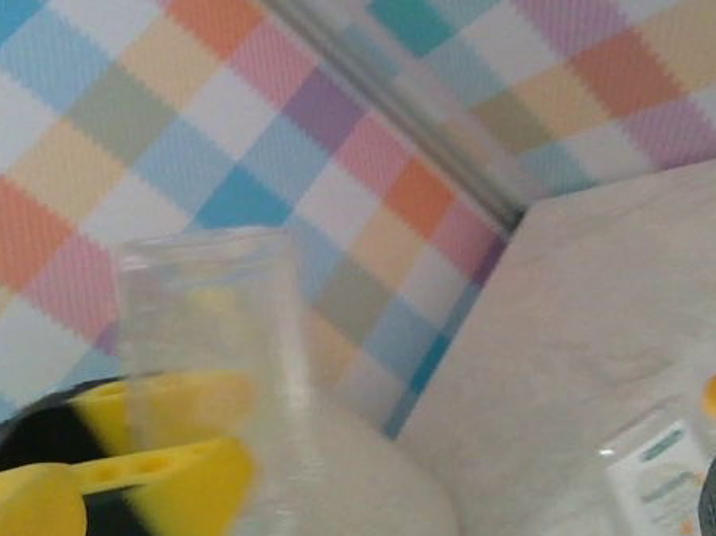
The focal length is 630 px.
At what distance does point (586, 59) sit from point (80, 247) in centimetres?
55.7

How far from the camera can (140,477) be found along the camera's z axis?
17.8 centimetres

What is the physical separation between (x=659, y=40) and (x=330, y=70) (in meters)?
0.41

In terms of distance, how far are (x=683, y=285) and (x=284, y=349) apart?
1.473 feet

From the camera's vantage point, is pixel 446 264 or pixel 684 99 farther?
pixel 446 264

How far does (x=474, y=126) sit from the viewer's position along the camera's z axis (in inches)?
31.45

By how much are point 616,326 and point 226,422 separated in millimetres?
459

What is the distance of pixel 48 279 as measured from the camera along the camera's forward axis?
0.66 meters

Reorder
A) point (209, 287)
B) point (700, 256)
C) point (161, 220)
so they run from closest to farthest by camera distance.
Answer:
point (209, 287)
point (700, 256)
point (161, 220)

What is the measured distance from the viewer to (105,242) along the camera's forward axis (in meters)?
0.68

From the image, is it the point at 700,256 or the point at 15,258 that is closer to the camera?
the point at 700,256

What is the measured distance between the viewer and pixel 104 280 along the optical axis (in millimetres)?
678

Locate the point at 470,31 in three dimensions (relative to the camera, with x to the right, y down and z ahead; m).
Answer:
(0.122, -0.257, 0.667)

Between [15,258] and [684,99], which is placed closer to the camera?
[684,99]

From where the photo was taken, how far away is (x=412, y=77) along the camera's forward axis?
0.79 m

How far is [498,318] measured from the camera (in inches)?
28.81

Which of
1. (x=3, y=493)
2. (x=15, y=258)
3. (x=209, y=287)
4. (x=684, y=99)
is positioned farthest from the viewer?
(x=15, y=258)

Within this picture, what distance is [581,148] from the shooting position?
0.72m

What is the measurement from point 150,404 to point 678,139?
60.5 cm

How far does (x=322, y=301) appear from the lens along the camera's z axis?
787 mm

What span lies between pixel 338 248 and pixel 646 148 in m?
0.38

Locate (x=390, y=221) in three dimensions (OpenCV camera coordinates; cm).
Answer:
(4.4, -6.2, 83.7)

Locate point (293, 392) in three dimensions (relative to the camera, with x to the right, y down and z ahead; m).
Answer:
(-0.021, 0.041, 0.209)
